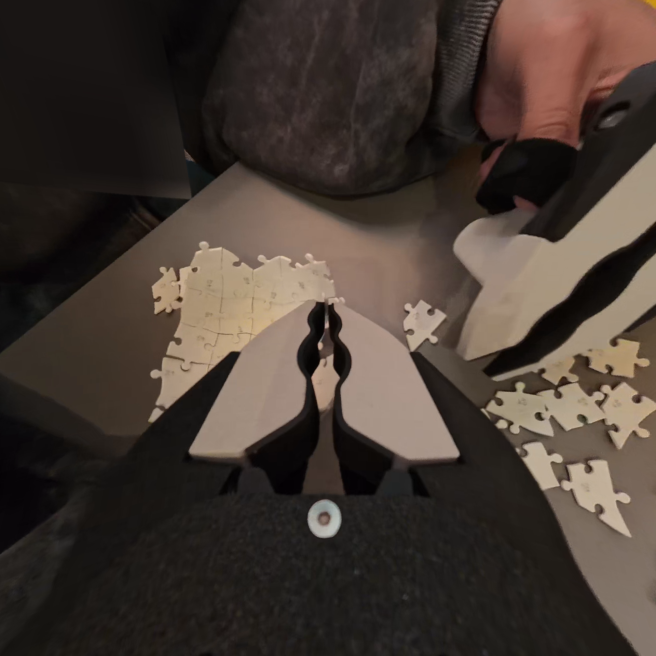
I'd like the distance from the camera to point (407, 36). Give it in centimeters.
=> about 16.6 centimeters
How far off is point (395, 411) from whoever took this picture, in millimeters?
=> about 74 millimeters
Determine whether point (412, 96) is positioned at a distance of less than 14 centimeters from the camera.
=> no
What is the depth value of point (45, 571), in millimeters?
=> about 142 millimeters
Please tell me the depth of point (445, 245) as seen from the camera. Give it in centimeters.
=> about 23.1 centimeters
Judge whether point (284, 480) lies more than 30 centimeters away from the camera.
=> no
